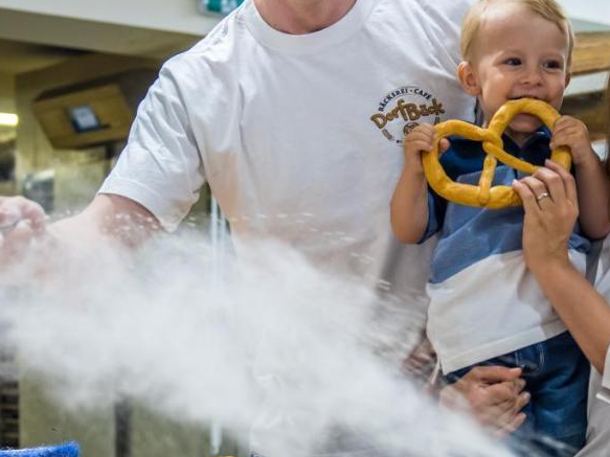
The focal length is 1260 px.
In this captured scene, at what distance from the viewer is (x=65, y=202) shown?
950cm

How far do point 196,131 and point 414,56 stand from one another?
449 millimetres

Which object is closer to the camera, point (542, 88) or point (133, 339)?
point (542, 88)

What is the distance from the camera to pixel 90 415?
8945 mm

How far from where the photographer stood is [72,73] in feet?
31.3

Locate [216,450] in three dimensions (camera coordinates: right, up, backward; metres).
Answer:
(-0.42, -1.05, -6.00)

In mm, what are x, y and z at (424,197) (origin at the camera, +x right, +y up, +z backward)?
(216, 57, -2283)

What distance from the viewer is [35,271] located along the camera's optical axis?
2182mm

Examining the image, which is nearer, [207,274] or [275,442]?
[275,442]

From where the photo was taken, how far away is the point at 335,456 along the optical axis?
7.45 ft

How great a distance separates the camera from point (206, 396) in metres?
2.81

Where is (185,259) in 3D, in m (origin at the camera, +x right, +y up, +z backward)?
(-0.27, -0.07, -2.91)

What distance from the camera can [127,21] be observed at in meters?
7.09

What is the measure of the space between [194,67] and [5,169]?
834 cm

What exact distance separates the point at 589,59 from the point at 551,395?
2.52 meters

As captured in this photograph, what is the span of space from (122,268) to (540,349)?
2.67ft

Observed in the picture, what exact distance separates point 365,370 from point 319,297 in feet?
0.54

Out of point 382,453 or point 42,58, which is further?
point 42,58

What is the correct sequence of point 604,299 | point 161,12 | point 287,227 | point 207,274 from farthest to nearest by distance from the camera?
point 161,12, point 207,274, point 287,227, point 604,299

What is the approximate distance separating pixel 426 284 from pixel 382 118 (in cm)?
32

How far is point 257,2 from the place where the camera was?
2510 mm

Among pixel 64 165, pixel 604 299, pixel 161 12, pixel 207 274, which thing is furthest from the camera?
pixel 64 165

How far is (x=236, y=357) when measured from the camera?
2.74 metres
